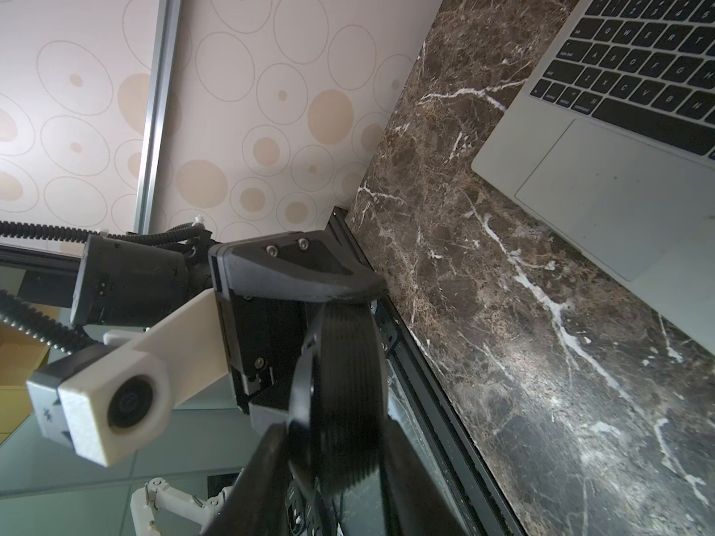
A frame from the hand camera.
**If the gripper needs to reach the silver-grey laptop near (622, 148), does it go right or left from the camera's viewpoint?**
right

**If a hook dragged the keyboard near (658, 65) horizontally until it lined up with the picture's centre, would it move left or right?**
left

